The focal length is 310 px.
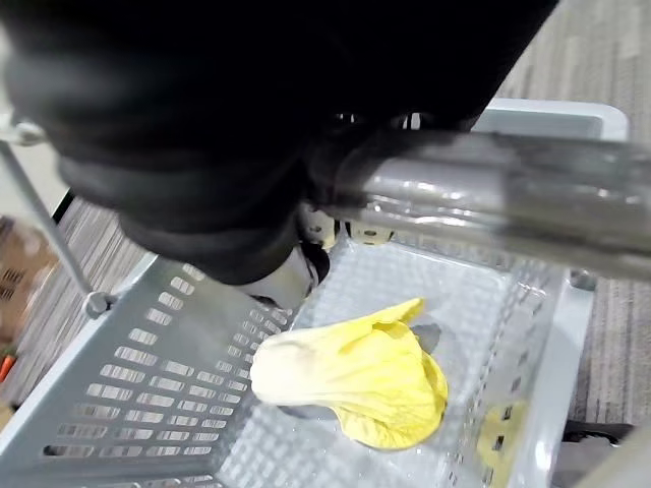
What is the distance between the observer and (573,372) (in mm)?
120

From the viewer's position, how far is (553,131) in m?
0.22

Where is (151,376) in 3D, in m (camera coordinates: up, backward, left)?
(-0.103, -0.261, 0.141)

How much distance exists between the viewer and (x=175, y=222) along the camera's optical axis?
0.06 m

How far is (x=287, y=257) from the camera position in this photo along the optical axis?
8.8cm

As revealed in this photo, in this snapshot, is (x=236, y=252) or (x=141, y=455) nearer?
(x=236, y=252)

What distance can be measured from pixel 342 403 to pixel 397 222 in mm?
269

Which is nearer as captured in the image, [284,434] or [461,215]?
[461,215]

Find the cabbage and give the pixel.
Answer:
(357, 377)

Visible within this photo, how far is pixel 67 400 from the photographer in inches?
8.17

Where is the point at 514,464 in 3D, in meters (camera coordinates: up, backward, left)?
(-0.076, -0.111, -0.072)

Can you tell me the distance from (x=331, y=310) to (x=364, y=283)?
5.4cm

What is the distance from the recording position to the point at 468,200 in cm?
6.0

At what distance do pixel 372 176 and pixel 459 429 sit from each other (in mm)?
291

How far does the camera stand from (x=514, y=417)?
13.6 cm

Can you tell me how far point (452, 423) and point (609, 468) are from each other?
0.17 meters

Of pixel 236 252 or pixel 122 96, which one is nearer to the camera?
pixel 122 96

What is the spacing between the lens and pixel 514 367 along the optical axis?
0.587 feet
